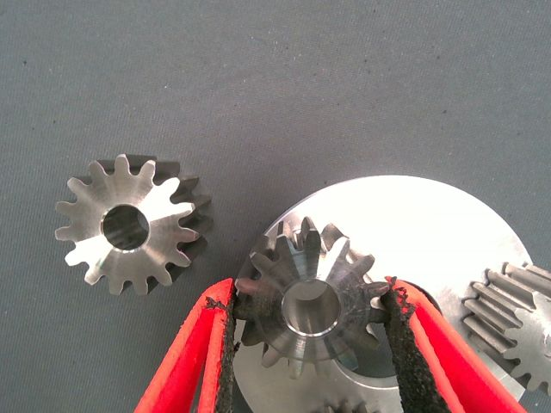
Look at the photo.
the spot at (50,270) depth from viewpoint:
14.7 centimetres
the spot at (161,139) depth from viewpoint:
13.9 centimetres
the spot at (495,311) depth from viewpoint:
12.4 centimetres
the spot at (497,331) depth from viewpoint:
12.1 centimetres
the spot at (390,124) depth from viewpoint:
13.9 centimetres
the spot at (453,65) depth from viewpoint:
13.6 centimetres
